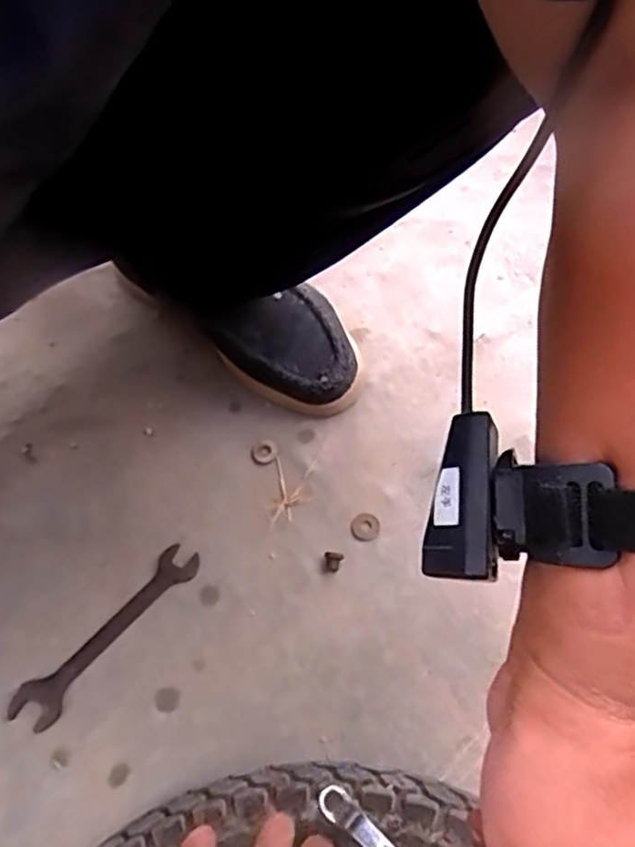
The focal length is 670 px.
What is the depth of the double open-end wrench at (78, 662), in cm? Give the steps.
Edges: (180, 544), (13, 720)
Real size across the line of sight ≈ 18.1 cm
Apparent size = √((180 - 13)² + (720 - 544)²) = 243 px
Distance = focal length × real size / apparent size = 670 × 18.1 / 243 = 49.9 cm
